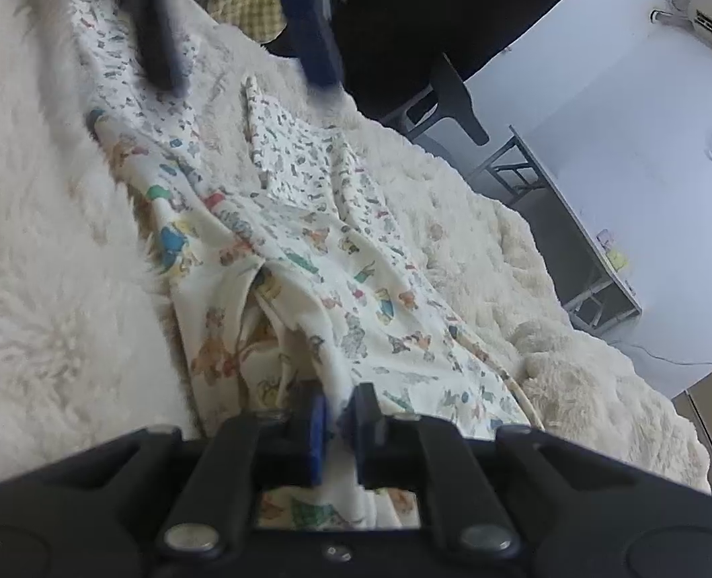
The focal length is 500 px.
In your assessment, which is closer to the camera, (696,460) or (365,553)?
(365,553)

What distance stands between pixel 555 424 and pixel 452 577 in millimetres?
495

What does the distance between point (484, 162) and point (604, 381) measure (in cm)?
202.7

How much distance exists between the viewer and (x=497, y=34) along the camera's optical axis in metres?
2.145

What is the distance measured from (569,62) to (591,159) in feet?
1.875

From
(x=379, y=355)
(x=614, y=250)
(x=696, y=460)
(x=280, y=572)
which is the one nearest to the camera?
(x=280, y=572)

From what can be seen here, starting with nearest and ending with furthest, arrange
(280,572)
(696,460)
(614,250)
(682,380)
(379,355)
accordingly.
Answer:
1. (280,572)
2. (379,355)
3. (696,460)
4. (682,380)
5. (614,250)

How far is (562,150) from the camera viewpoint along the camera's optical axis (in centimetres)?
255.7

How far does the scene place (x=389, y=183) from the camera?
0.935 metres

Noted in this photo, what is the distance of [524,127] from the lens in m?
2.686

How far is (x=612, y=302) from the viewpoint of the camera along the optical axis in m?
1.957

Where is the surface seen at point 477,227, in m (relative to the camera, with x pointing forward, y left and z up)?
(1.308, -0.326, 0.164)

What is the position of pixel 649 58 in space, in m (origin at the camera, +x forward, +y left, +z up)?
(2.304, -1.715, 1.318)

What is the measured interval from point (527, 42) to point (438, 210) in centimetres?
173.4

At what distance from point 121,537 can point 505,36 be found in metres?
2.586

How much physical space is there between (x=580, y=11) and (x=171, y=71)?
9.052ft

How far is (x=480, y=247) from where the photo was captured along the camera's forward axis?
121.2 centimetres

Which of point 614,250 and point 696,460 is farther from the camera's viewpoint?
point 614,250

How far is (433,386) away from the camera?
0.959ft

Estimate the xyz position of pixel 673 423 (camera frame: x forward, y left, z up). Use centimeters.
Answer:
(62.3, -47.9, -20.4)

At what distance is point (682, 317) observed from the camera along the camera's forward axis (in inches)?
71.78

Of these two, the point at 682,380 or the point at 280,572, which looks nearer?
the point at 280,572

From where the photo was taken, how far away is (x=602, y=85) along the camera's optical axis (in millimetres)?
2492
